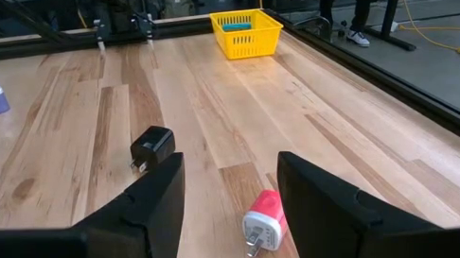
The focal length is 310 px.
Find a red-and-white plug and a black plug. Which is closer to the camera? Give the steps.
Red-and-white plug: pixel (263, 223), depth ~ 22.1 cm
Black plug: pixel (151, 147), depth ~ 30.9 cm
Compare the depths: 22.1 < 30.9
Answer: red-and-white plug
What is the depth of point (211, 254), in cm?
23.7
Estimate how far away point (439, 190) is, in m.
0.277
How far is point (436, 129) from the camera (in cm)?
35.8
